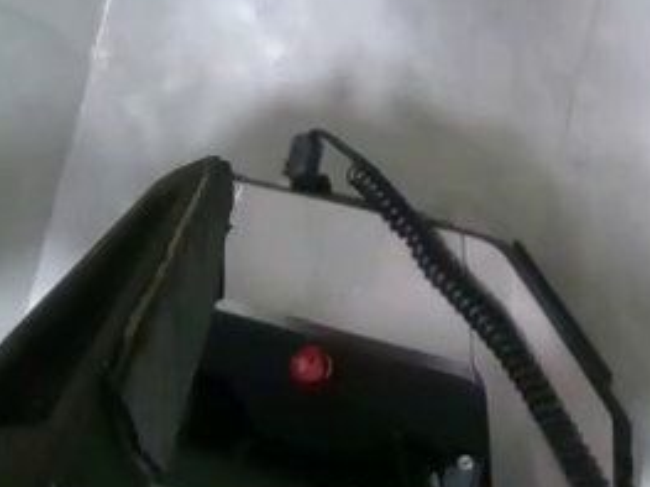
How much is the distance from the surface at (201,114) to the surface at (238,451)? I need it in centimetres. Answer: In the real scene, the surface at (201,114) and the surface at (238,451) are separated by 45.5 centimetres, point to point.
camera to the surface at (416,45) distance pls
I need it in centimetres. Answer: The surface at (416,45) has a depth from the camera of 84.8 centimetres.
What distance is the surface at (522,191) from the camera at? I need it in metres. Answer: Looking through the camera, the surface at (522,191) is about 0.791 metres away.
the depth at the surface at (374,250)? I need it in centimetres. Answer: From the lens, the surface at (374,250) is about 58.2 centimetres away.
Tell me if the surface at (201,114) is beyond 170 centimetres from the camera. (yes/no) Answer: No
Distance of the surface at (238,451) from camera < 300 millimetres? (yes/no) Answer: No
